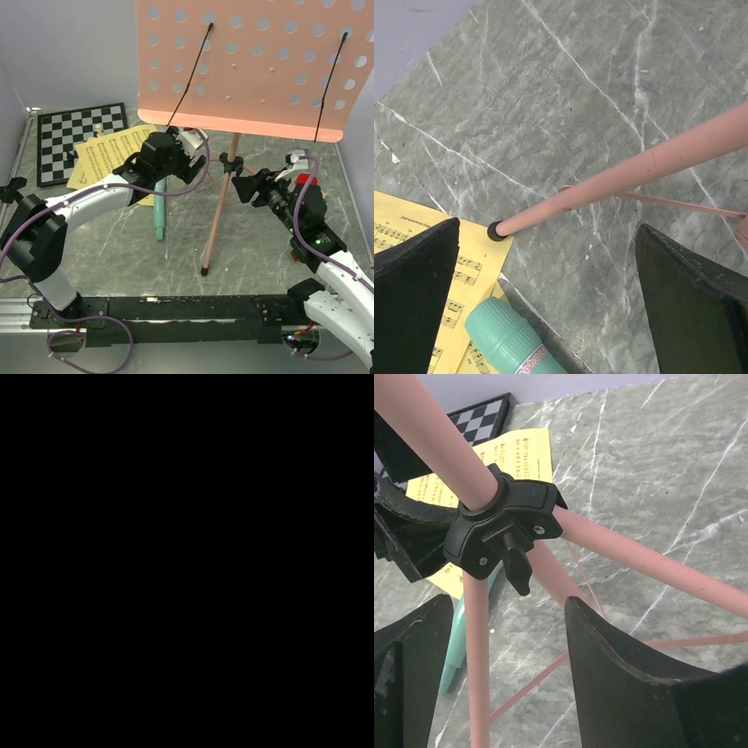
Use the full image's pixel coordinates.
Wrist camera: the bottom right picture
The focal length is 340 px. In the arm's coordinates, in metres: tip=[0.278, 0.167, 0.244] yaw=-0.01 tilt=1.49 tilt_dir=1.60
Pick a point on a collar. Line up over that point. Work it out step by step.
Collar: pixel (503, 526)
Spot straight below the gripper: (631, 705)
Error right in the image ≈ 0.007 m, ignoring height (the point only appears left of the landing spot because of the viewpoint)
Error up in the image ≈ 0.029 m
Image right, in the arm's axes = (cos(yaw), sin(yaw)) = (cos(-0.01), sin(-0.01)) = (1.000, -0.010)
Image up, in the arm's axes = (-sin(yaw), cos(yaw)) = (0.010, 1.000)
Move = error right × image right + error up × image up = 0.007 × (1.000, -0.010) + 0.029 × (0.010, 1.000) = (0.007, 0.029) m
Target = tip + move = (0.278, 0.167) + (0.007, 0.029) = (0.285, 0.196) m
Distance to move = √(0.007² + 0.029²) = 0.030 m
Already lined up (within 0.02 m)? 0.030 ≥ 0.02, so no
